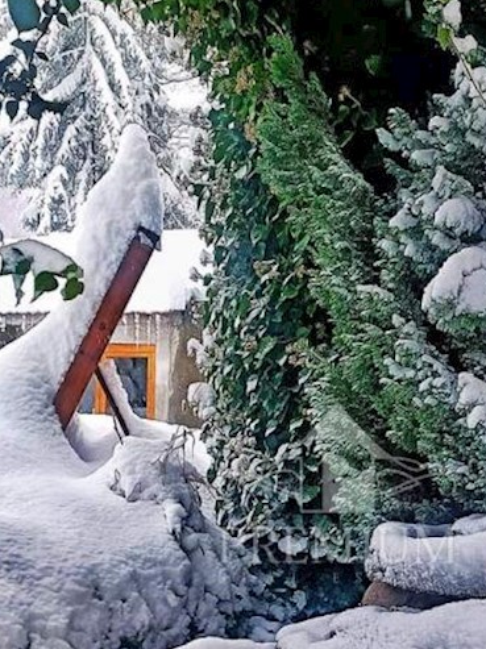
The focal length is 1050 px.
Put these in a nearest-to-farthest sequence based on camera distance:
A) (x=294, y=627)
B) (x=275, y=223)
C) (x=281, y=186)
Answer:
(x=294, y=627) < (x=281, y=186) < (x=275, y=223)

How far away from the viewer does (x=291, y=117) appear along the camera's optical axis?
9.56 ft

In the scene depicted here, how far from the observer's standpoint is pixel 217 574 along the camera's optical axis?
321 centimetres

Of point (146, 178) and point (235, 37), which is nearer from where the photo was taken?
point (235, 37)

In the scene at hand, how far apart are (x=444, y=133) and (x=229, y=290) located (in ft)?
4.96

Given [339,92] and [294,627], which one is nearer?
[294,627]

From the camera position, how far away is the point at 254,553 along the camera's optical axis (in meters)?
3.50

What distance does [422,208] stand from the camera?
2481mm

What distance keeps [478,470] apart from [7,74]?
1.31 meters

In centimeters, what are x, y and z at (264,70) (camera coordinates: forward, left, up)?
(327, -7, 74)

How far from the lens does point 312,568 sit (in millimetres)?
3562

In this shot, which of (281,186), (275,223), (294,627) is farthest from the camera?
(275,223)

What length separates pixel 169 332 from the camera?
38.9 ft

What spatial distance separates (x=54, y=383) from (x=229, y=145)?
1.05m

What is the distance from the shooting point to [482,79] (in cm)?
242

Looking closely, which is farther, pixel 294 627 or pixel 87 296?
pixel 87 296

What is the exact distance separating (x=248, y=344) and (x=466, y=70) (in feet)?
5.04

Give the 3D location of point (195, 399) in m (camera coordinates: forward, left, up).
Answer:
(4.01, 0.18, -0.29)

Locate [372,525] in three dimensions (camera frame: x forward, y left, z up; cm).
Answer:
(274, -34, -53)

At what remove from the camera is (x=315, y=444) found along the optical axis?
10.9 feet

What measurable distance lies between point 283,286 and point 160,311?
27.7 feet

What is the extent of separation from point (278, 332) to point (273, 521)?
2.12 ft

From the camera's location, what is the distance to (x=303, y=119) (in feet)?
9.47
